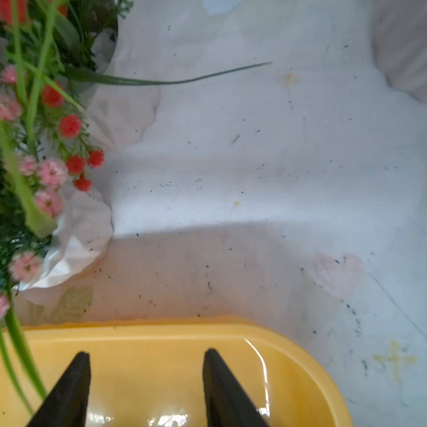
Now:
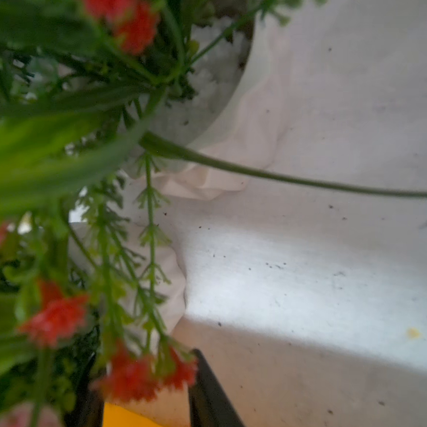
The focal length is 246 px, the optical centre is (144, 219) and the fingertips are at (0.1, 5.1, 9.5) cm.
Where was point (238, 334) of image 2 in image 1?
[150, 237]
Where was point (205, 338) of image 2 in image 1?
[129, 248]
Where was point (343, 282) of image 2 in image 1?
[201, 184]
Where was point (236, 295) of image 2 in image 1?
[145, 211]
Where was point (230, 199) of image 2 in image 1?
[132, 148]
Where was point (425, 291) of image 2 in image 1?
[237, 179]
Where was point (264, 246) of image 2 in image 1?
[157, 174]
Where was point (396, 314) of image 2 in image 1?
[228, 195]
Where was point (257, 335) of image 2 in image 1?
[161, 233]
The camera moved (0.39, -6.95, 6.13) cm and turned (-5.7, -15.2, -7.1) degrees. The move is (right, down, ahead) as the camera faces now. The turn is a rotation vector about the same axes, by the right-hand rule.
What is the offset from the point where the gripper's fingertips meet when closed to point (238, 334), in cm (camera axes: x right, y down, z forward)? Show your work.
Match in image 1: (150, 237)
Lens distortion: small
Corrected for the turn = (150, 237) rotated by (5.7, 15.2, 7.1) degrees = (216, 217)
Shift in y = 217 - 334 = -117 px
Pixels from centre = 217 - 219 = -2 px
Depth = (focal length * move down - pixels from centre * move ahead) / shift = (246 * (-6.95) - (-2) * 6.13) / (-117) = (-1709.7 - (-12.26)) / (-117) = -1697.44 / (-117) = 14.5 cm
Right of the camera ~ 5.6 cm
Down from the camera ~ 6.3 cm
Offset = (right, down, depth) - fingertips = (5.6, 6.3, 14.5) - (0.1, 5.1, 9.5) = (5.5, 1.2, 5.0) cm
Between the fingers? no
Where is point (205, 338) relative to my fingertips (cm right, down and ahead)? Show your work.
Match in image 1: (129, 248)
Lens distortion: small
Corrected for the turn = (129, 248) rotated by (5.7, 15.2, 7.1) degrees = (193, 226)
Shift in y = 226 - 338 = -112 px
Pixels from centre = 226 - 219 = 7 px
Depth = (focal length * move down - pixels from centre * move ahead) / shift = (246 * (-6.95) - 7 * 6.13) / (-112) = (-1709.7 - 42.91) / (-112) = -1752.61 / (-112) = 15.6 cm
Right of the camera ~ 3.9 cm
Down from the camera ~ 7.0 cm
Offset = (right, down, depth) - fingertips = (3.9, 7.0, 15.6) - (0.1, 5.1, 9.5) = (3.8, 1.9, 6.1) cm
Between the fingers? no
